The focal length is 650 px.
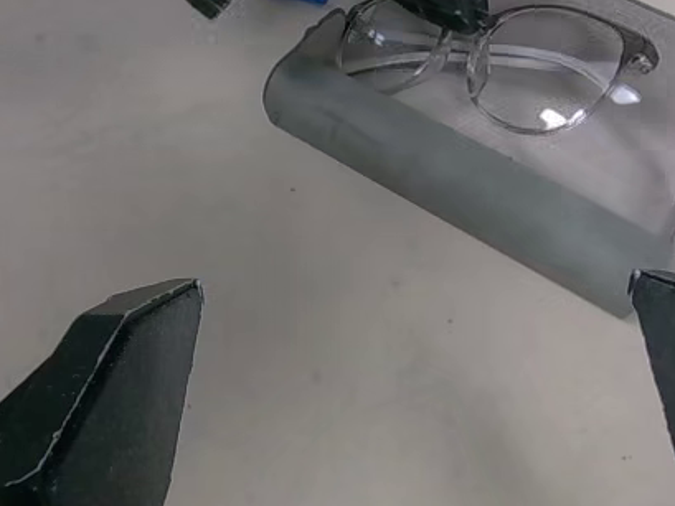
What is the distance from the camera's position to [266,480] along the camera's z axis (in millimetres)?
185

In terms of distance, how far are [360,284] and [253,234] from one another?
40 mm

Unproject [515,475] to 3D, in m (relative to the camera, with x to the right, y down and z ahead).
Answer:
(0.050, 0.063, 0.185)

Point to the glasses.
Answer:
(515, 65)

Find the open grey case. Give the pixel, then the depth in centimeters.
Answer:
(484, 182), 21.8 centimeters

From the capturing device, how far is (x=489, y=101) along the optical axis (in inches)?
9.17

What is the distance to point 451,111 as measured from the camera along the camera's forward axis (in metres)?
0.231

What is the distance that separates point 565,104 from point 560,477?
12.9 centimetres

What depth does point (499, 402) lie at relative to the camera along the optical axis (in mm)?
195

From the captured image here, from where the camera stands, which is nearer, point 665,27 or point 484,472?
point 484,472

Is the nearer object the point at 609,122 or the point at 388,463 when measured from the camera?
the point at 388,463

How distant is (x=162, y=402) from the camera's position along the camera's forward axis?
8.6 centimetres

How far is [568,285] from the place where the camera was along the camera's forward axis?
211mm

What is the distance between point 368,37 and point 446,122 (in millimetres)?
46

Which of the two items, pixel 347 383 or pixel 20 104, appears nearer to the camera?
pixel 347 383

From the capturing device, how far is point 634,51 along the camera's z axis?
24.1cm

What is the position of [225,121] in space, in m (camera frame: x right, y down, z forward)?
(-0.041, -0.049, 0.239)

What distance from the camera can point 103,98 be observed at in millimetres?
246

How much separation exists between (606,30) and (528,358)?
0.132 meters
